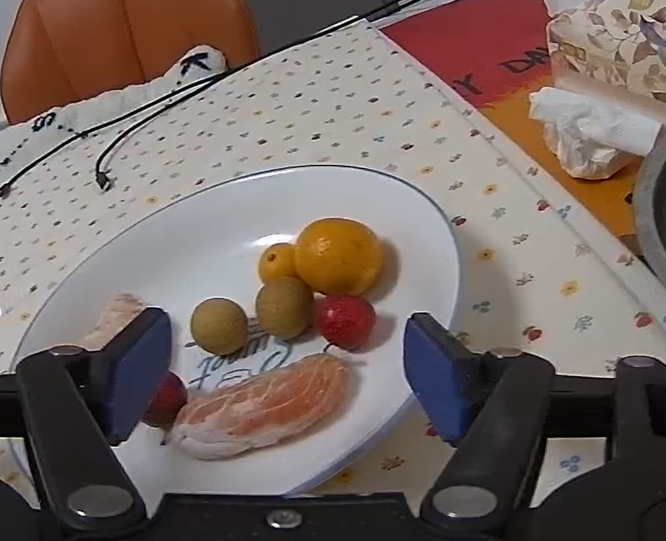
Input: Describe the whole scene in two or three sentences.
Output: A black gripper with bluish pads reaches over a white oval plate holding small round fruits and pinkish, meat-like pieces. The plate sits on a cream tablecloth with a small floral pattern. An orange-brown chair, black cables and a crumpled white tissue are visible around it.
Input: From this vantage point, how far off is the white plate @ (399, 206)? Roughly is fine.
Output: Approx. 28 cm.
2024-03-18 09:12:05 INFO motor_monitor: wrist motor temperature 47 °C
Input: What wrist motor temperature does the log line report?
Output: 47 °C
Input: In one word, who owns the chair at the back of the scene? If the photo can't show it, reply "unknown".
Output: Unknown
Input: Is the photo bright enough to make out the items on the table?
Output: Yes, the lighting is bright enough to see the items clearly.
